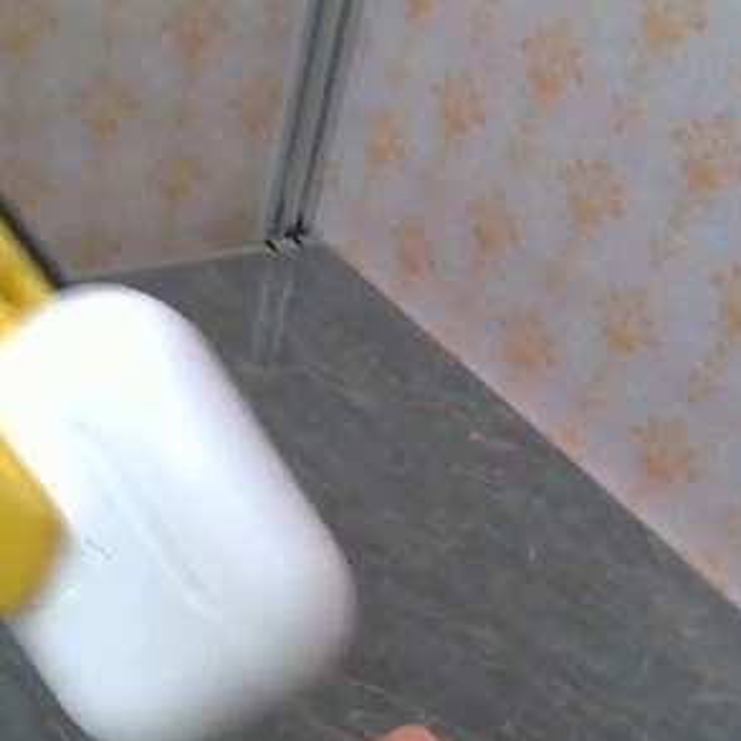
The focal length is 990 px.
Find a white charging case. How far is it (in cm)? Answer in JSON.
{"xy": [193, 600], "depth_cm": 12.4}
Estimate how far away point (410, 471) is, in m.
0.669
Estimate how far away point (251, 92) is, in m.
0.830
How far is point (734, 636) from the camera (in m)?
0.626
